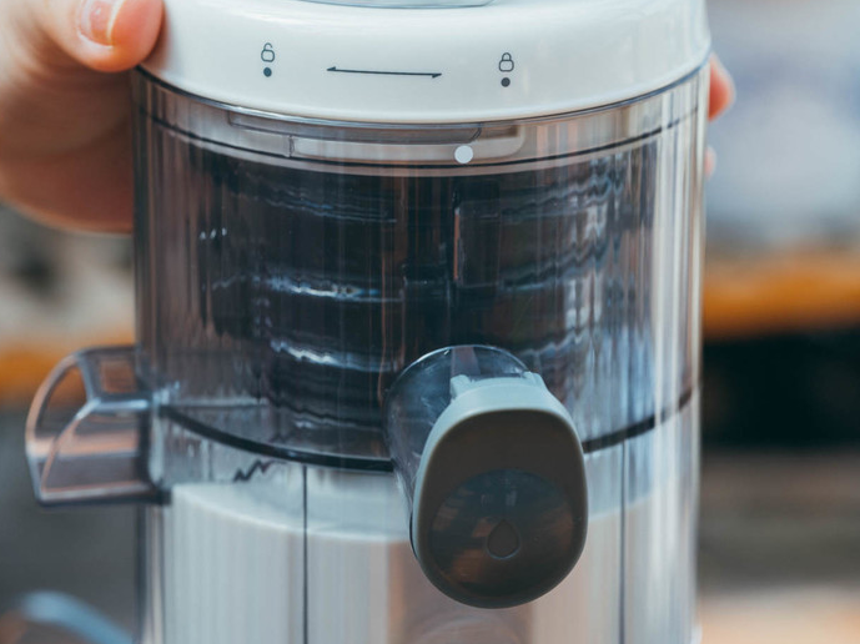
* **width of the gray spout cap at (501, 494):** 0.042 metres
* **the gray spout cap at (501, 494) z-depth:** 0.421 metres
